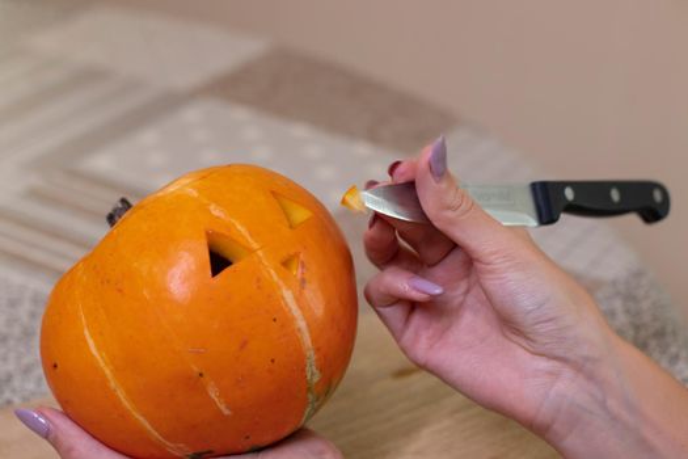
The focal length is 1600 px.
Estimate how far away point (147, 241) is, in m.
0.882
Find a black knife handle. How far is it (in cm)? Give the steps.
Position in the image: (600, 199)
Edges: (534, 198), (668, 199)
Size in the image = sqrt((668 - 534)^2 + (199 - 198)^2) = 134 px
True size: about 8.7 cm
Depth = focal length * true size / size in the image = 1600 * 8.7 / 134 = 103.9 cm
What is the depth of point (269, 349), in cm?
88.2
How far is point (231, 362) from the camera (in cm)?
87.6
